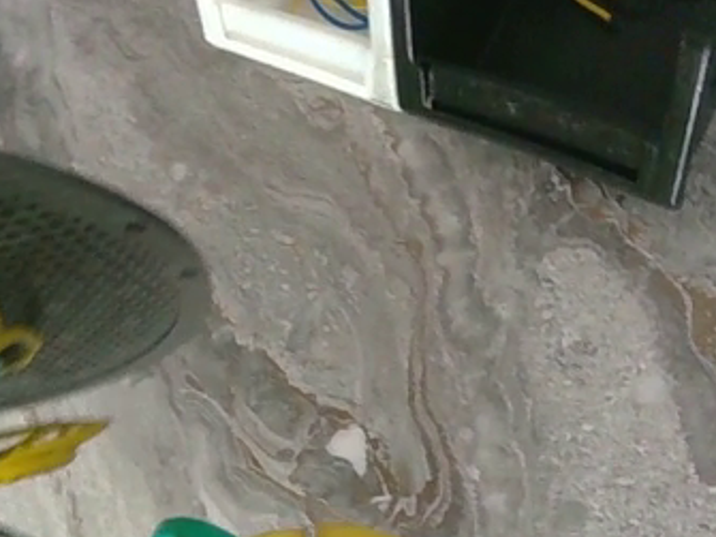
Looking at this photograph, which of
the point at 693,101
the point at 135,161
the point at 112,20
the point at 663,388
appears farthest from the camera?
the point at 112,20

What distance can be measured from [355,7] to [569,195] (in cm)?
13.5

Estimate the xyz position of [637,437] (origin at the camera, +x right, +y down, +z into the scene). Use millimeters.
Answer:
(102, 62, 311)

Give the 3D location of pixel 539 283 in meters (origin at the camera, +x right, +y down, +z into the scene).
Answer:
(0.072, 0.006, 0.340)

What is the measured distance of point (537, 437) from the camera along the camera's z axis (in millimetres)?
329

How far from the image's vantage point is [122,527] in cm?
42.0

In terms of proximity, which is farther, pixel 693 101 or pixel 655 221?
pixel 655 221

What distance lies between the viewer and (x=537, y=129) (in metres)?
0.314

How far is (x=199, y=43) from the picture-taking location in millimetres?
459

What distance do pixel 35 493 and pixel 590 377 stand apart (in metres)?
0.308

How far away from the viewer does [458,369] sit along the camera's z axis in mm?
350

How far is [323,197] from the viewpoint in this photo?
0.399m

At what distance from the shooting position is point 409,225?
0.374 m

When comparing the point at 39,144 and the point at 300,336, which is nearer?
the point at 300,336

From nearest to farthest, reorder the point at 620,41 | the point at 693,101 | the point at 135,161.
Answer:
1. the point at 693,101
2. the point at 620,41
3. the point at 135,161

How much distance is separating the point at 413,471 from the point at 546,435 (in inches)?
2.29

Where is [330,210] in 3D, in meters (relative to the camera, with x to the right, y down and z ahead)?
(-0.014, -0.027, 0.396)

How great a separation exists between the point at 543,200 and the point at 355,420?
0.124 meters

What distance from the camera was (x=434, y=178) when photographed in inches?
14.66

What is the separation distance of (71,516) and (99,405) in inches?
2.38

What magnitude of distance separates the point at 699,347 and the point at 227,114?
0.845 feet

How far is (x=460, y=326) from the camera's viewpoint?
1.158 ft

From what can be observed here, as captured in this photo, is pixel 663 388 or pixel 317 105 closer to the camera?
pixel 663 388
